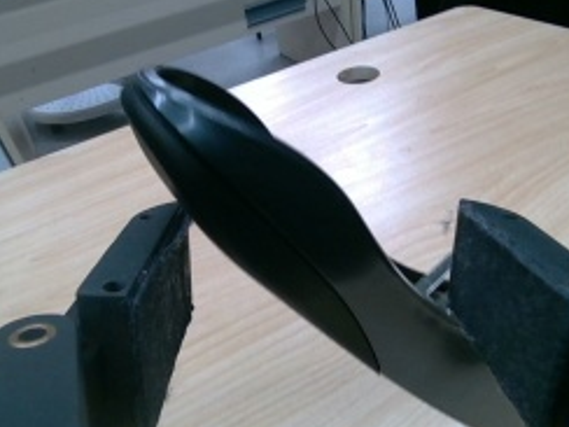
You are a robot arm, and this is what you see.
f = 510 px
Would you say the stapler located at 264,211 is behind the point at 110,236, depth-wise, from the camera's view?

No.

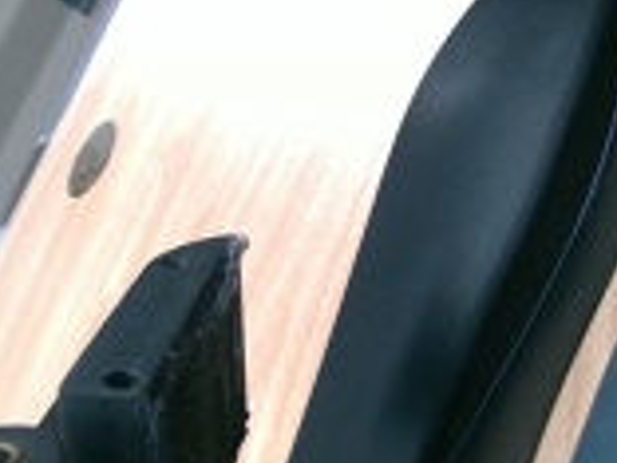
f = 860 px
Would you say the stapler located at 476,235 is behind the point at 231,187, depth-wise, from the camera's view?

No.

